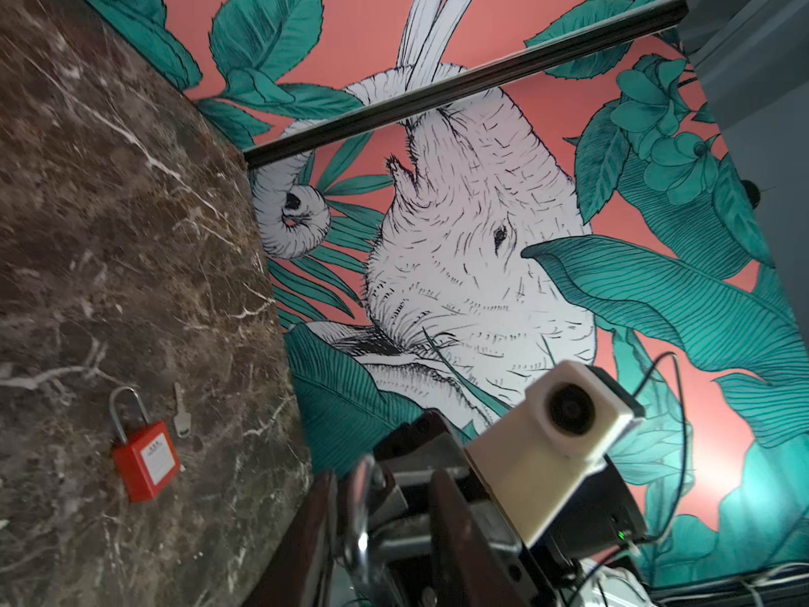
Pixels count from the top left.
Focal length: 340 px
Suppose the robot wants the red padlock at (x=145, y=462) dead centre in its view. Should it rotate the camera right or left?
left

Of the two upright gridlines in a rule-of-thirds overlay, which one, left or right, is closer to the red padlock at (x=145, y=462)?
left

